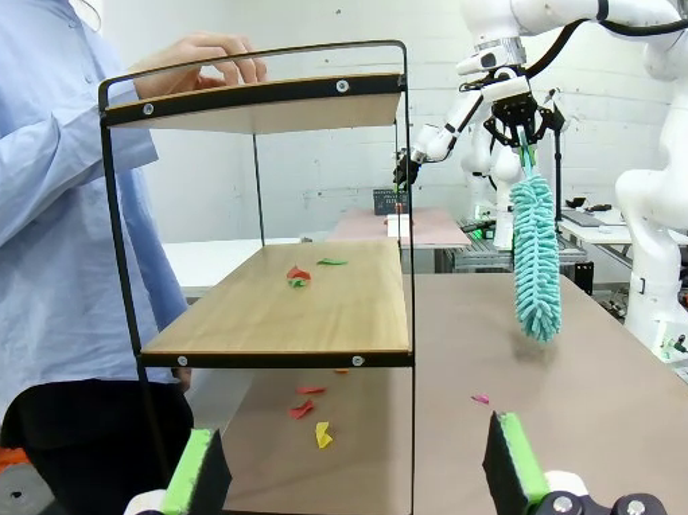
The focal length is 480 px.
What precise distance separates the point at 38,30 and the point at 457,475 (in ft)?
2.163

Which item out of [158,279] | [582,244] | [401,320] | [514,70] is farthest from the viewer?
[582,244]

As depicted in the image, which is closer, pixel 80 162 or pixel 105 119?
pixel 105 119

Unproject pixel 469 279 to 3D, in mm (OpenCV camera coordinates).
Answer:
(279, 45, 1059)

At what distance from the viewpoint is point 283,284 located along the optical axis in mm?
486

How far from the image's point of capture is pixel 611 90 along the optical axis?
3268 mm

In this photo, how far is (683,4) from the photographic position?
305.2 centimetres

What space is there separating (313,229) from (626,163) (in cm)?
253.7

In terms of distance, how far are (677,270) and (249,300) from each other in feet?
2.839

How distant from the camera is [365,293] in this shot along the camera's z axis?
0.442 m

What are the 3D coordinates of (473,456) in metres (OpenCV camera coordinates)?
(0.129, 0.193, 0.438)

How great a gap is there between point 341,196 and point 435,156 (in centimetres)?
164.4

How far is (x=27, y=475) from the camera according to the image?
942 millimetres

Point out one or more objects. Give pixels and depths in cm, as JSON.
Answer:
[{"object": "shelf", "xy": [291, 309], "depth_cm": 40.9}]

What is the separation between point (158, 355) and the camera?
1.094ft

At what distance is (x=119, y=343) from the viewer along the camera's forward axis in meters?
0.503

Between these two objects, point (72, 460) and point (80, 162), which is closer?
point (80, 162)

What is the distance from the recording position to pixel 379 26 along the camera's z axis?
3.336 m
